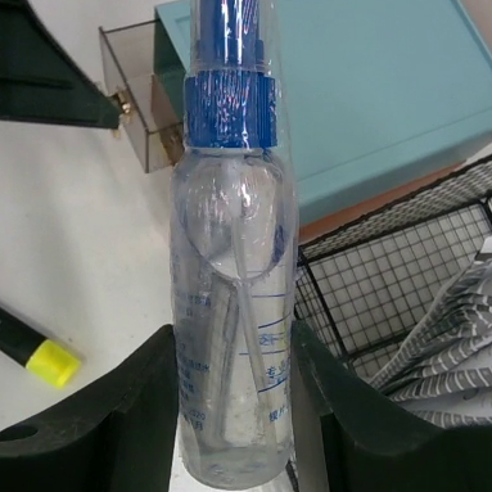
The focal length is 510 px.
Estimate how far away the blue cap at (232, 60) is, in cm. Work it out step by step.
Actual size ≈ 1.7 cm
Edge pixels: (192, 60), (265, 60)
Size in the image = 265 - 192 = 73 px
Distance from the camera = focal length × actual size / size in the image = 510 × 1.7 / 73 = 11.9 cm
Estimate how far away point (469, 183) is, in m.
0.40
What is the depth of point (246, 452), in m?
0.13
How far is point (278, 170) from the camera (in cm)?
12.2
